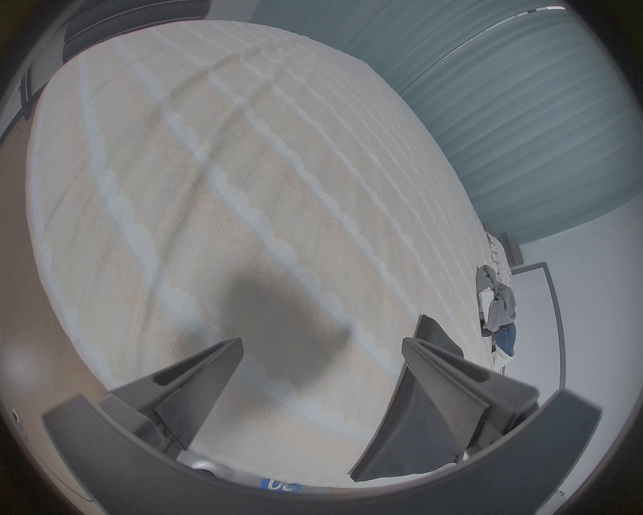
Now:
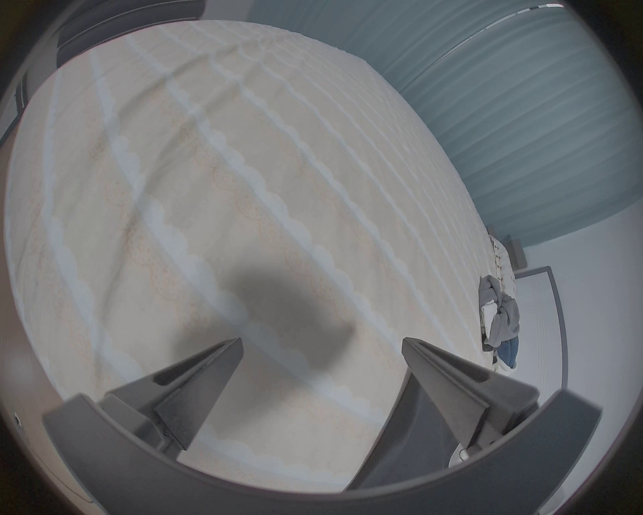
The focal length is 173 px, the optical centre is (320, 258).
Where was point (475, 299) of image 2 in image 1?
[473, 285]
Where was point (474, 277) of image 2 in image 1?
[471, 265]
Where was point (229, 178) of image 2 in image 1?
[276, 158]
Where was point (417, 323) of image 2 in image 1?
[423, 292]
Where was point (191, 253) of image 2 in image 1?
[251, 209]
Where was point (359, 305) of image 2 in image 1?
[377, 266]
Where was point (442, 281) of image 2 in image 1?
[442, 262]
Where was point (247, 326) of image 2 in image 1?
[296, 270]
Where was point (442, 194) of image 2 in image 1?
[440, 188]
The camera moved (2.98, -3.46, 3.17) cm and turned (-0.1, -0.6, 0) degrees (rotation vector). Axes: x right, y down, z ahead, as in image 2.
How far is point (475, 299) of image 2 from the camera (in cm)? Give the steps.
Match in image 1: (473, 285)
Lens distortion: too large to triangulate
Estimated depth ~ 37.9 cm
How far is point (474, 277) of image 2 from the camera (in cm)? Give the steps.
Match in image 1: (471, 265)
Lens distortion: too large to triangulate
Estimated depth ~ 41.3 cm
